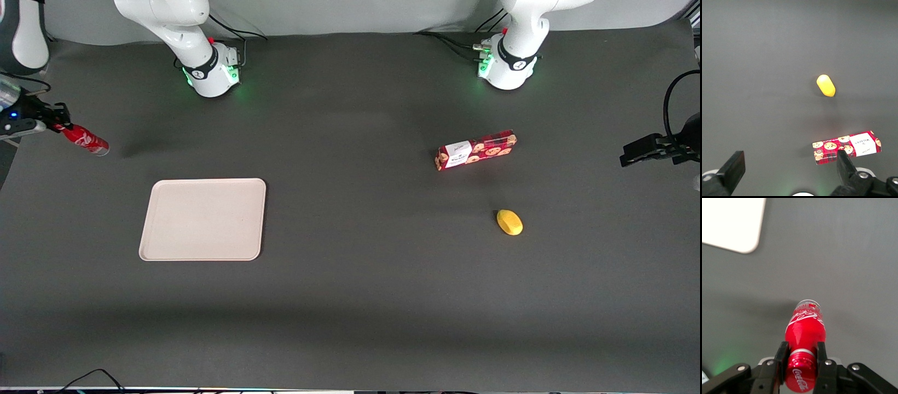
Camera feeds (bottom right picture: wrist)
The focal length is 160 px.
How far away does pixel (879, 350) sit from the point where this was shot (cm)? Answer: 43.4
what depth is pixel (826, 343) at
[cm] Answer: 42.5
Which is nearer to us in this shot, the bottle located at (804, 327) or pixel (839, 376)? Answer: pixel (839, 376)
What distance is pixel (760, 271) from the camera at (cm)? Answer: 37.1
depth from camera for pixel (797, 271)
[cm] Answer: 37.0
